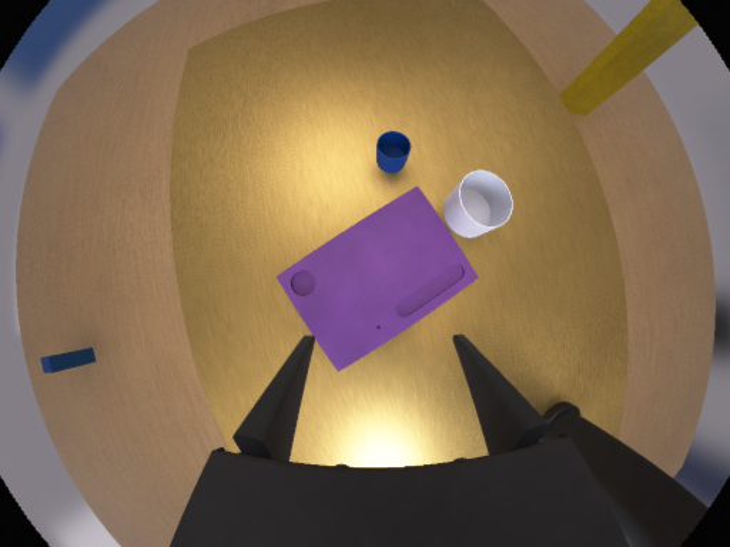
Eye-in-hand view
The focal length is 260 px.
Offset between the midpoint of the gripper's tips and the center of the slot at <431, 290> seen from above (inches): 2.6
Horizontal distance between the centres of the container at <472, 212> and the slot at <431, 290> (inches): 4.2
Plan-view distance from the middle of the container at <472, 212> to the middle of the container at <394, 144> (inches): 4.4
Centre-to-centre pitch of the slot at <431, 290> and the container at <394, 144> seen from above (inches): 6.4
